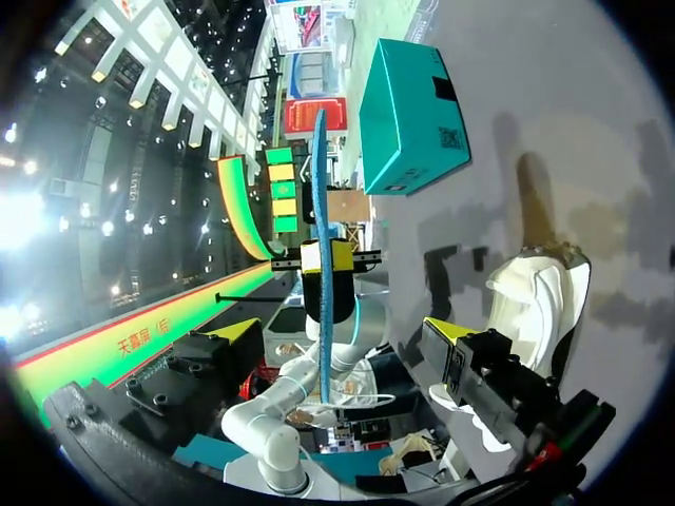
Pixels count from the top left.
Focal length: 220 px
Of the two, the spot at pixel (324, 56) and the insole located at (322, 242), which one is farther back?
The spot at pixel (324, 56) is farther.
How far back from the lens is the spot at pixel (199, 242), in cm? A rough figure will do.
Around 609 centimetres.
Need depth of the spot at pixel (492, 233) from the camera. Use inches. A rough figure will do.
Estimated at 12 inches.
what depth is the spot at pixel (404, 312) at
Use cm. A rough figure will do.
Depth: 76 centimetres.
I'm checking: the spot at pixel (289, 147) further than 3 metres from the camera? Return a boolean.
True
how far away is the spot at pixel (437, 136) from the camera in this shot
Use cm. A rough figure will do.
Around 33 centimetres.
